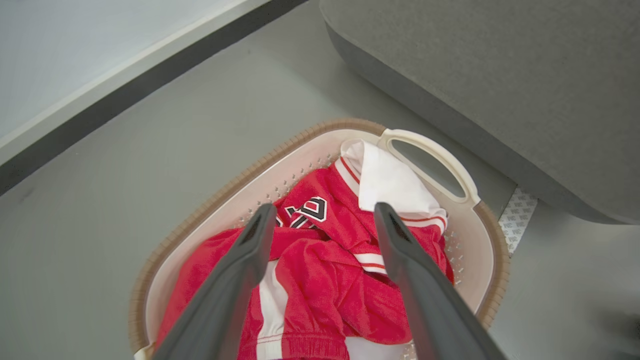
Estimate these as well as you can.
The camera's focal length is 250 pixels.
Query: Distance of point (85, 221) from the lens? (in inches) Answer in JSON.
Result: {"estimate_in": 14}
Query: From the camera, how far is point (535, 45)? (in inches) Answer in JSON.
Result: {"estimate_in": 9}
Query: Give me the range from the camera to point (484, 250). (in inches) Answer in JSON.
Result: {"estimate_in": 8}
Query: How far off is point (587, 296) from whoever took this picture? (in inches) Answer in JSON.
Result: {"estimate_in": 14}
Query: What distance separates point (484, 250) from point (267, 45)? (in inches) Answer in JSON.
Result: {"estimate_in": 22}
Query: What's the camera depth reading for point (84, 295)? (in inches) Answer in JSON.
Result: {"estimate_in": 13}
Query: Between point (305, 315) and point (84, 295), what's the distance? (in inches) Answer in JSON.
Result: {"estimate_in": 13}
Query: Which of point (267, 45) and point (305, 315) is at the front, depth-wise? Answer in JSON.
Result: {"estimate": "point (305, 315)"}
